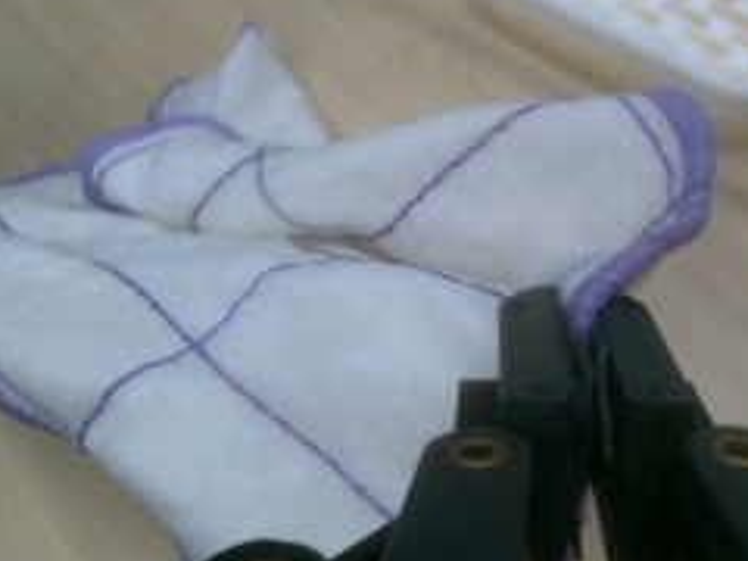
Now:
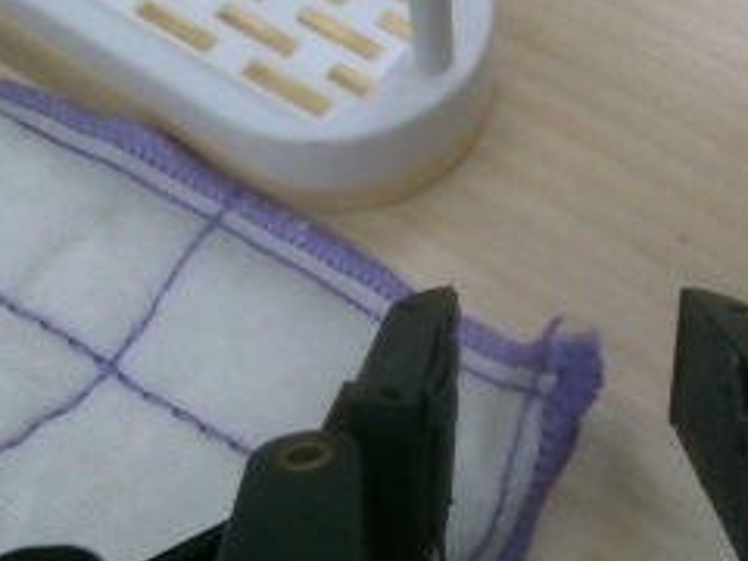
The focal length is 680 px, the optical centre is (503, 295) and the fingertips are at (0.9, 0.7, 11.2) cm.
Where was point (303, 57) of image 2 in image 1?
[735, 56]
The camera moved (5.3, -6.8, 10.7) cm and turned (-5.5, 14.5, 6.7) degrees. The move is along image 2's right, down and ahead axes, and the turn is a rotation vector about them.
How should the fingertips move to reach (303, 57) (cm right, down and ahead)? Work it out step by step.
In image 1: (735, 56)
Lens distortion: small
Without the rotation = (735, 56) rotated by (5.5, -14.5, -6.7) degrees = (528, -22)
Shift in x = 528 - 303 = 225 px
Pixels from centre = 528 - 503 = 25 px
Depth = (focal length * move right - pixels from centre * move ahead) / shift = (680 * 5.3 - 25 * 10.7) / 225 = (3604 - 267.5) / 225 = 3336.5 / 225 = 14.8 cm
Right of the camera = (x - centre x) * depth / focal length = (303 - 503) * 14.8 / 680 = -4.4 cm
Down from the camera = (y - centre y) * depth / focal length = (57 - 295) * 14.8 / 680 = -5.2 cm
Offset = (right, down, depth) - fingertips = (-4.4, -5.2, 14.8) - (0.9, 0.7, 11.2) = (-5.3, -5.9, 3.6) cm
Between the fingers? no
